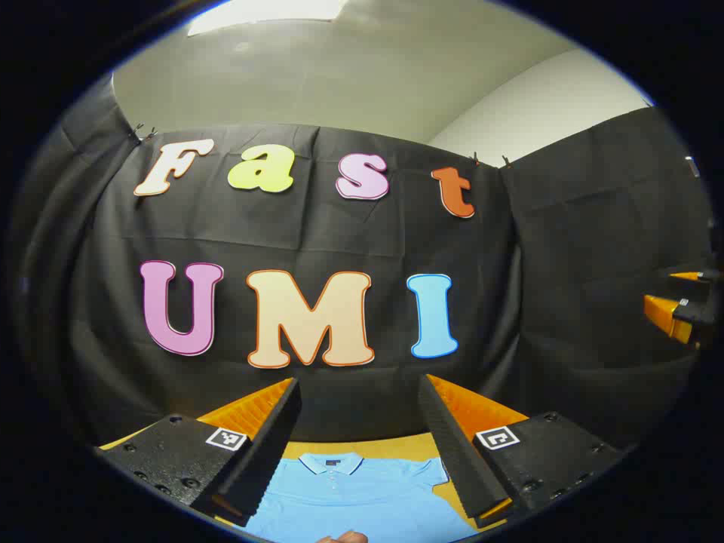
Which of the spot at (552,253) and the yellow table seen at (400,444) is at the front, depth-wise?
the yellow table seen at (400,444)
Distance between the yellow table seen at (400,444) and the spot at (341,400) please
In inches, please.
about 9.9 inches
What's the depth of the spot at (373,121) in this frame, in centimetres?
about 186.3 centimetres
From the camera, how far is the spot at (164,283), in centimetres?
about 52.4 centimetres
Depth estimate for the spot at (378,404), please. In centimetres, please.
about 58.7 centimetres
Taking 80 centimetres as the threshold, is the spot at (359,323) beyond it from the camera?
no
